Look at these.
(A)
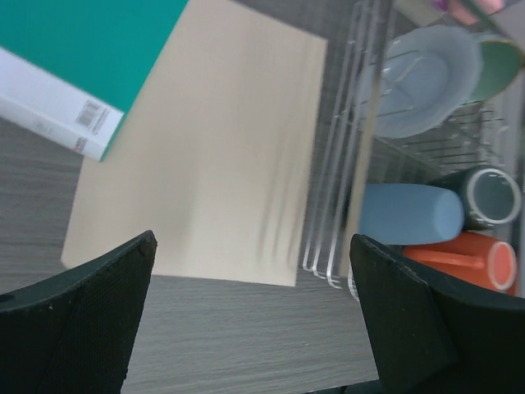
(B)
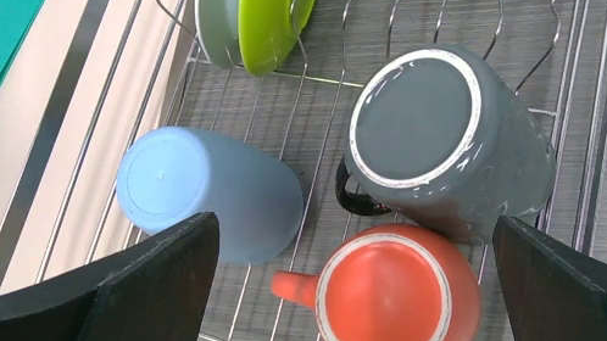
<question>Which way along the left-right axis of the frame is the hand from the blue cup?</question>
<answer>Right</answer>
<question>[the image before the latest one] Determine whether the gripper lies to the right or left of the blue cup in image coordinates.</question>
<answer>Left</answer>
